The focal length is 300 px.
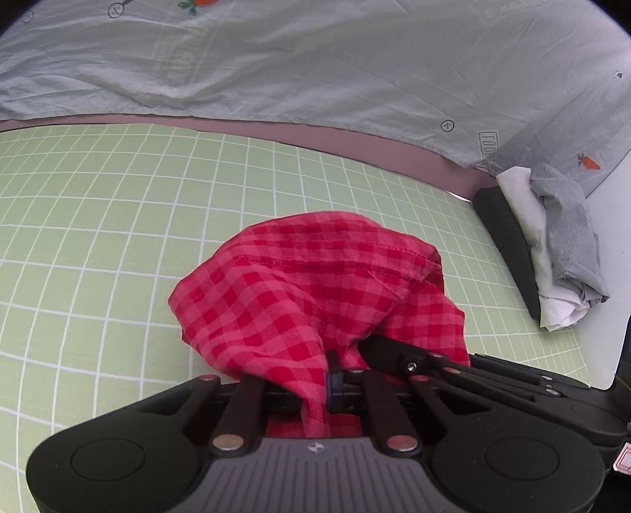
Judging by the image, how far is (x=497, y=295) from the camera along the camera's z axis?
0.408 meters

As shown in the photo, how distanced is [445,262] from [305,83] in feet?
1.094

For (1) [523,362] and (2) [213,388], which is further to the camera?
(1) [523,362]

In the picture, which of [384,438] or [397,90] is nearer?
[384,438]

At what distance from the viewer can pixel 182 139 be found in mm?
340

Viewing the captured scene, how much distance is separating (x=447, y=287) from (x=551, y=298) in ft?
0.743

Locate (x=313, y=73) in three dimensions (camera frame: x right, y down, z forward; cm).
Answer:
(-0.1, -31.0, 34.4)

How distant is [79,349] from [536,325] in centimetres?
63.4

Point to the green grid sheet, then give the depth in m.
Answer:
[118,221], 0.242 m

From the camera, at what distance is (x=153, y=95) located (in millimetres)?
307

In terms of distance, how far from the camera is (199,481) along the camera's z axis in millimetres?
46

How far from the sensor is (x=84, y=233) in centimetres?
22.0

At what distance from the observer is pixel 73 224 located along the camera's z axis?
8.60 inches

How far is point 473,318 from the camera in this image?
0.351 metres

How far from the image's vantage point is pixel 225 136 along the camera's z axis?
1.226 ft

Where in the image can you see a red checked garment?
(312,288)

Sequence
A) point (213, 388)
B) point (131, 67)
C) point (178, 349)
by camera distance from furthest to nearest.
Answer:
point (131, 67), point (178, 349), point (213, 388)

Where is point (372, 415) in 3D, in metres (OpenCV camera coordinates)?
(0.015, 0.033, 0.071)

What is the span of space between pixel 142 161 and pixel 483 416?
397 millimetres
